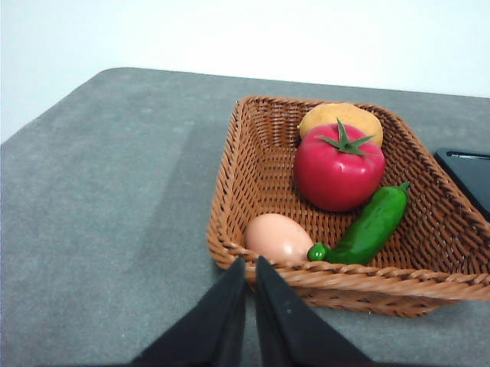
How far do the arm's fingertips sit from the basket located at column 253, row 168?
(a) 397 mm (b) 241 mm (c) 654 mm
b
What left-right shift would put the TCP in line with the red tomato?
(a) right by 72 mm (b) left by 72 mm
a
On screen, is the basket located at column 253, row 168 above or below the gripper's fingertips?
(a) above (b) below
a
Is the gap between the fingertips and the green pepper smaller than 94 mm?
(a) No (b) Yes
a
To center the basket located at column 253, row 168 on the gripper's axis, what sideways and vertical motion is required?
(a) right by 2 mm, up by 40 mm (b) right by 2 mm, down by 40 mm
b
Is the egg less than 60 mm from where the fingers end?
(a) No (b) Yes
a
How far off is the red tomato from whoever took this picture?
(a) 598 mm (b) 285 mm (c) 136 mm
b
